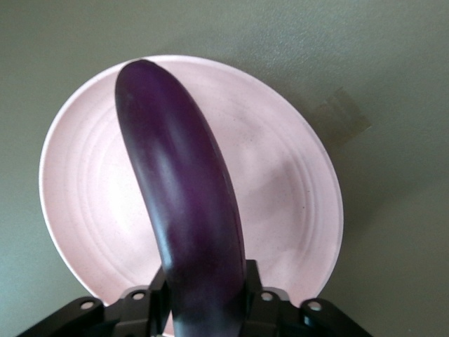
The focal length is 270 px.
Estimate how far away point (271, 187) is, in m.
0.177
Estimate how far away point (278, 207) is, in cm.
18.0
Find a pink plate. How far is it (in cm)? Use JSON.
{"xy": [279, 166], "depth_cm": 17.1}
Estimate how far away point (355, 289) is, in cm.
19.5
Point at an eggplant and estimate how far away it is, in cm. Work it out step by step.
Pixel: (177, 159)
Edge pixels: (146, 209), (232, 186)
Span in pixels = √((232 - 146)² + (209 - 186)²) = 89 px
Actual span ≈ 3.6 cm
Depth = focal length · actual span / span in pixels = 270 · 3.6 / 89 = 10.9 cm
